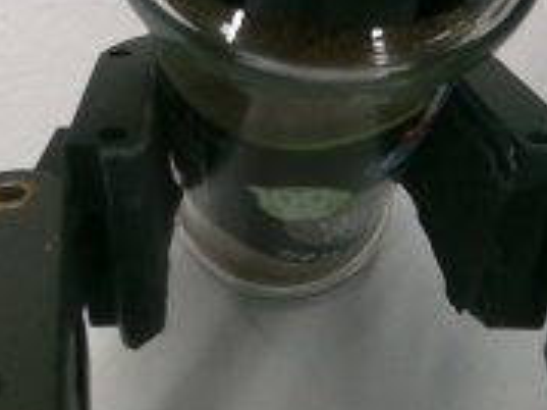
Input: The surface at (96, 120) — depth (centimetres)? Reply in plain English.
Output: The depth of the surface at (96, 120) is 6.8 centimetres.
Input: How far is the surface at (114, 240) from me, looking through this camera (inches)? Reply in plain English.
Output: The z-distance from the camera to the surface at (114, 240) is 2.5 inches.
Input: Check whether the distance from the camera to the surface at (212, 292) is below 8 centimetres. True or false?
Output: False
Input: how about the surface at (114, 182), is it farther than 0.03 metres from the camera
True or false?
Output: True
